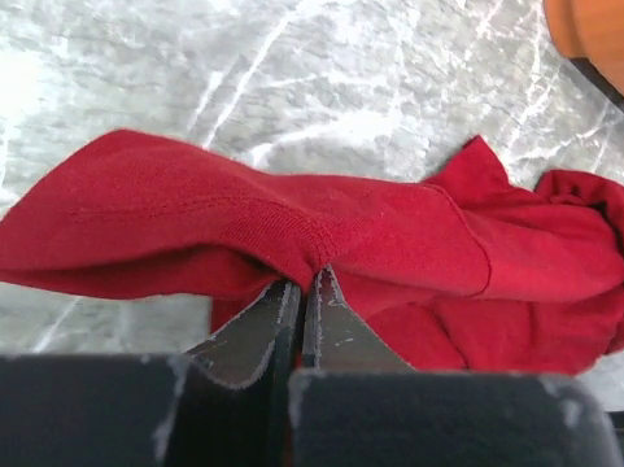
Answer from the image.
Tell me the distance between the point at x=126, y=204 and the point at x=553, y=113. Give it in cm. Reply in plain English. Just about 36.6 cm.
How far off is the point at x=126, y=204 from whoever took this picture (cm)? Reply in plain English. 15.0 cm.
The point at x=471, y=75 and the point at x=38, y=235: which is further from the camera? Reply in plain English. the point at x=471, y=75
